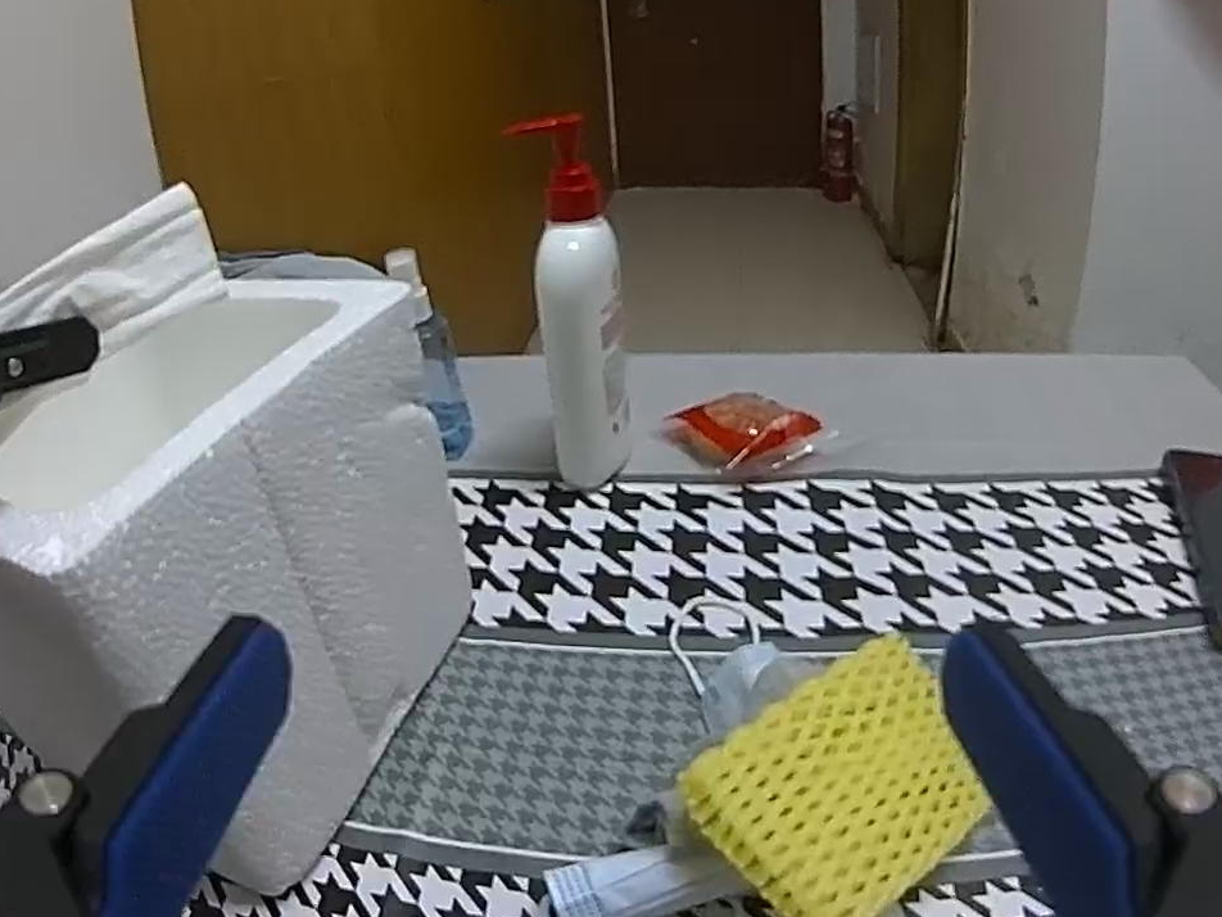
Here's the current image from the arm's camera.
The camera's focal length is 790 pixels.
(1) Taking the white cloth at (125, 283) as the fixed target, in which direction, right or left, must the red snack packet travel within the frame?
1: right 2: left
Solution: 2
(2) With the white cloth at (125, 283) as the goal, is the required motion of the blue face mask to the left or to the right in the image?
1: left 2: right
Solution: 1
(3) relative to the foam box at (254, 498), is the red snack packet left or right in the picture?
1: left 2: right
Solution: 2
